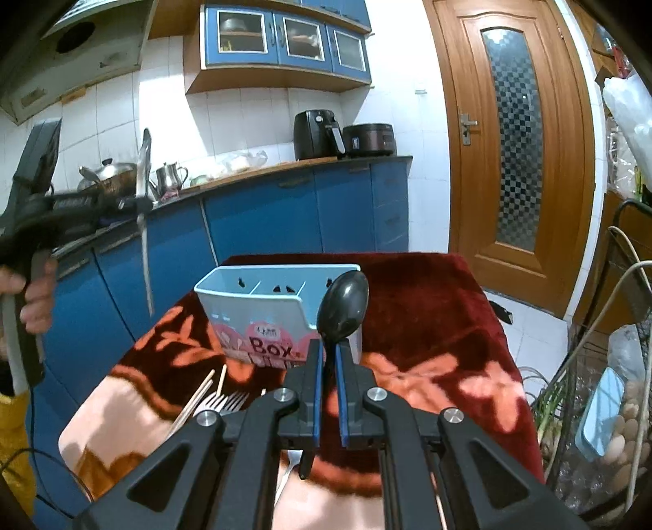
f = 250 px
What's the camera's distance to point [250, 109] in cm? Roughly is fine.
111
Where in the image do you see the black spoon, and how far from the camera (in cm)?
[343, 310], 12 cm
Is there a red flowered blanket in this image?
yes
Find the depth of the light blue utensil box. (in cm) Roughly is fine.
25
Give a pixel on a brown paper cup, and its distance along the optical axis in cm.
not in this picture
